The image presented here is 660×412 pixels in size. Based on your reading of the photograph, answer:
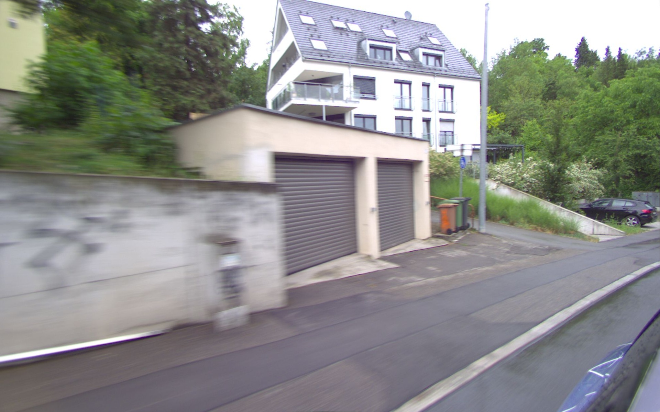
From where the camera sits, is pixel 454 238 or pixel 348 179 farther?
pixel 454 238

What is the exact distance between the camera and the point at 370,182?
25.2 ft

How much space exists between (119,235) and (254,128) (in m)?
2.41

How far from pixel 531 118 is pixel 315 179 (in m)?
56.0

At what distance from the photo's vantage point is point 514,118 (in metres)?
52.7

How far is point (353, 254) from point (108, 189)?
5.19 m

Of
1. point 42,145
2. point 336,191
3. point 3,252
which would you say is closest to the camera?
point 3,252

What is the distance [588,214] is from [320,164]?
1813 centimetres

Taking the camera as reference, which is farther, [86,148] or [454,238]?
[454,238]

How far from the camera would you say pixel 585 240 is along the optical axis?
40.5ft

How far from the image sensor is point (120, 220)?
3.28 m

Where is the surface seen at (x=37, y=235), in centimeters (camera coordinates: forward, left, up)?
(288, 243, -27)

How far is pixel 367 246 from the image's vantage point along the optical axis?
775cm

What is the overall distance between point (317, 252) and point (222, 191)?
3140mm

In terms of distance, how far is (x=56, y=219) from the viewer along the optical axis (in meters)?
2.97

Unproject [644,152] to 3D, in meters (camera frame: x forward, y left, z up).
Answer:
(26.79, -25.00, 3.72)

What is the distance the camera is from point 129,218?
332 cm

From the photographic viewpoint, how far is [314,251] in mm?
6555

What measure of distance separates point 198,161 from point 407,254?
546cm

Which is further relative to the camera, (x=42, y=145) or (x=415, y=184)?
(x=415, y=184)

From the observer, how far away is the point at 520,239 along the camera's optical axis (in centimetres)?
1115

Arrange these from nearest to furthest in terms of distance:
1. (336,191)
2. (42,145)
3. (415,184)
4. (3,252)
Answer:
(3,252), (42,145), (336,191), (415,184)

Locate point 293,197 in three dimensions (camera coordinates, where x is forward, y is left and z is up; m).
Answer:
(6.09, 0.57, 0.07)
